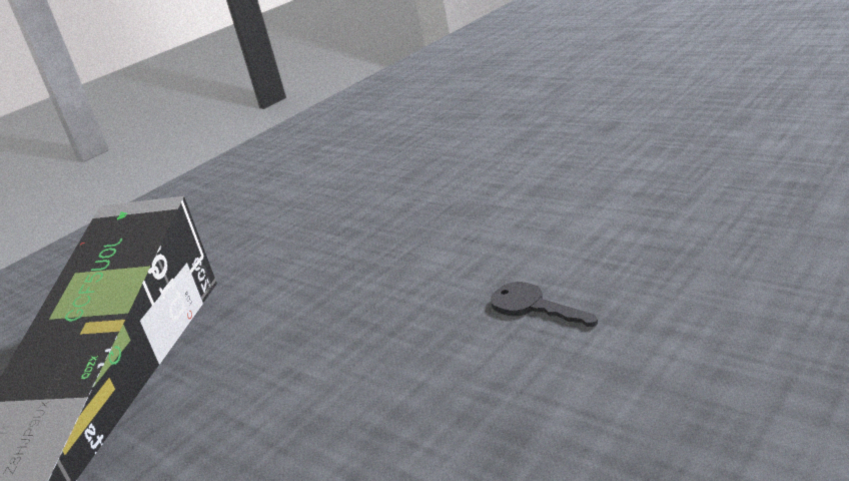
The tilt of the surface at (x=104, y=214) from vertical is 75 degrees.
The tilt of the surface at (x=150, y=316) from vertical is 0 degrees.
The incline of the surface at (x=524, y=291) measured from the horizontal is 0 degrees.
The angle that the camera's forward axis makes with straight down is 62 degrees.
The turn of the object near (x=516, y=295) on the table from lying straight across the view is 43 degrees.
